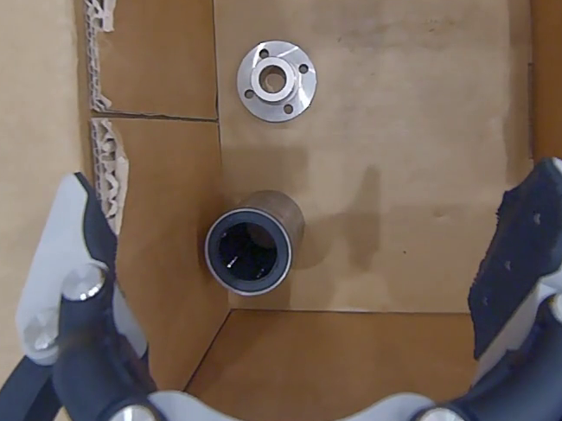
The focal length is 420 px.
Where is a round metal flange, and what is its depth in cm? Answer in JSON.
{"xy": [274, 73], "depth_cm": 29.0}
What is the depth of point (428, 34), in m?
0.279
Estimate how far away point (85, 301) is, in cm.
8.3
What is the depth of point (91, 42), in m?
0.154
